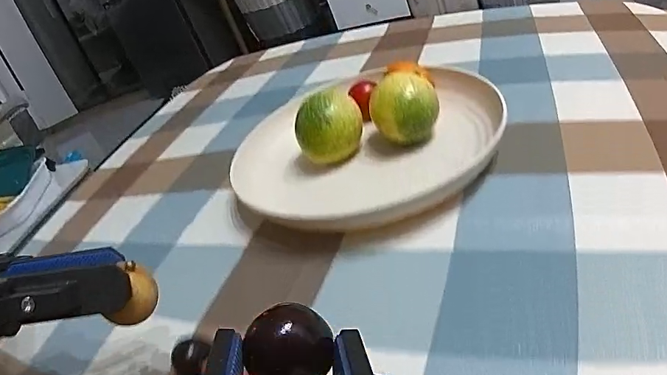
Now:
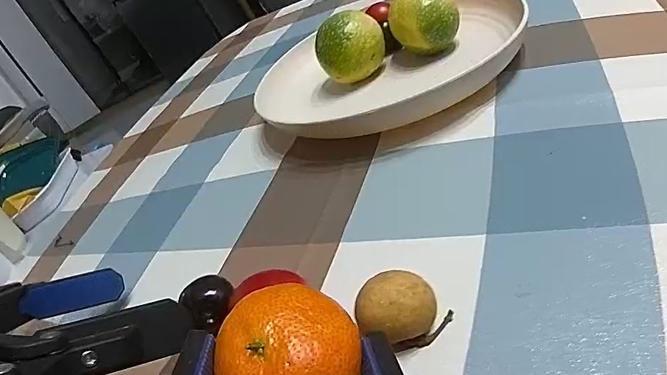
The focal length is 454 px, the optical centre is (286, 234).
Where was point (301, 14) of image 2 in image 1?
[286, 61]
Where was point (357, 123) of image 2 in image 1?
[323, 222]
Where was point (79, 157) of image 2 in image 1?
[53, 167]
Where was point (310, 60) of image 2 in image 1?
[288, 130]
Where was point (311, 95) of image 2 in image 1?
[284, 169]
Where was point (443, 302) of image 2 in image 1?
out of view
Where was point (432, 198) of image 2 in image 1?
[385, 308]
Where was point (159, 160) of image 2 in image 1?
[133, 206]
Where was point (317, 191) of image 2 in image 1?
[280, 280]
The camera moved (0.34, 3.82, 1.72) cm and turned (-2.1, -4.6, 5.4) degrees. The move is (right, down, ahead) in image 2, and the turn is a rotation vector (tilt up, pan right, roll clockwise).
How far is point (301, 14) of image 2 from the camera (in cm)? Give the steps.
Match in image 1: (286, 61)
Lens distortion: too large to triangulate
Depth by eye ≈ 55.4 cm
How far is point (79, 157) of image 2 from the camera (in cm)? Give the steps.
Match in image 1: (53, 167)
Lens distortion: too large to triangulate
Depth by eye ≈ 97.5 cm
